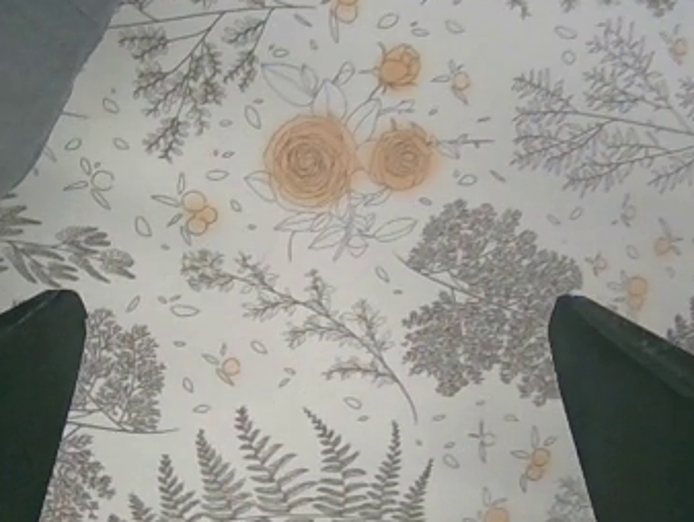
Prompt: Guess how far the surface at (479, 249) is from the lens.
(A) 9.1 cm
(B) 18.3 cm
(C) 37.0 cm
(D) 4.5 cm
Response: (C) 37.0 cm

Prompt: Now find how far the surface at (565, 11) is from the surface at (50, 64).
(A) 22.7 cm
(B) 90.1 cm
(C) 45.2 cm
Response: (A) 22.7 cm

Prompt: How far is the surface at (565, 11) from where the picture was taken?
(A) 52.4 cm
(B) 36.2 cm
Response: (B) 36.2 cm

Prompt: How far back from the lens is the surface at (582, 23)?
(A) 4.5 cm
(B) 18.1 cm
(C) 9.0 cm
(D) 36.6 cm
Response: (D) 36.6 cm

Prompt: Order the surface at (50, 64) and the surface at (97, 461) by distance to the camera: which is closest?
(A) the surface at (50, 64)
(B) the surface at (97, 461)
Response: (A) the surface at (50, 64)

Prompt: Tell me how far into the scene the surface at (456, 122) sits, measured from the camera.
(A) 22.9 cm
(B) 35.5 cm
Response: (B) 35.5 cm

